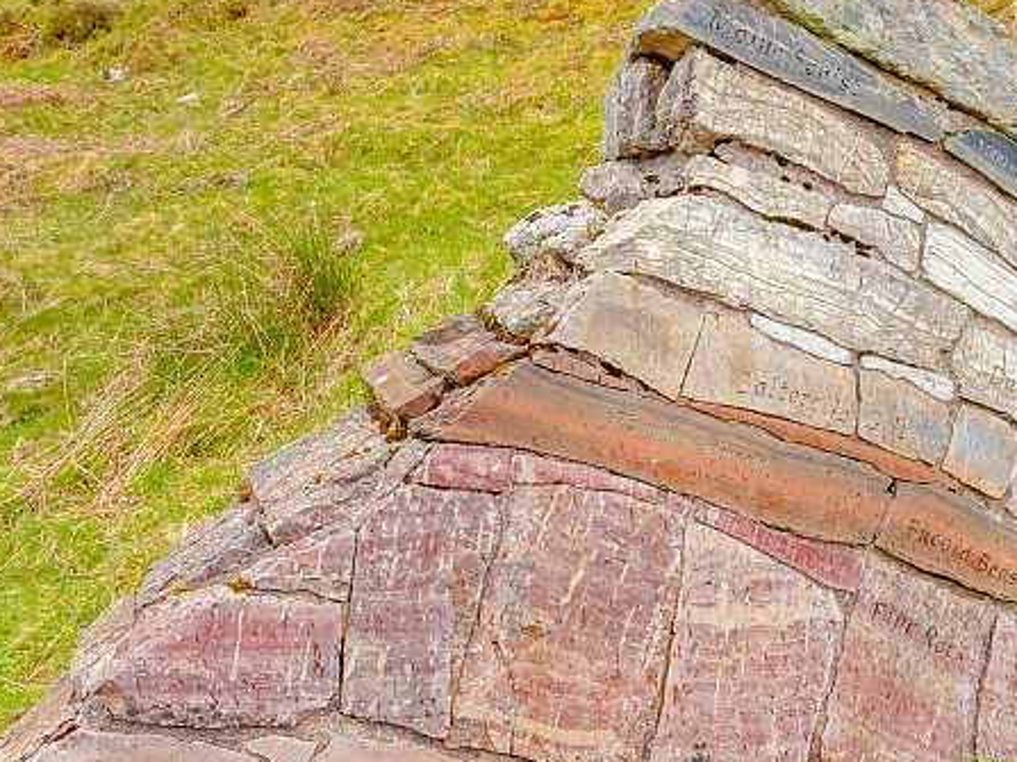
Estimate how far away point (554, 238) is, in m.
3.857
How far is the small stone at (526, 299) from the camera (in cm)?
352.0
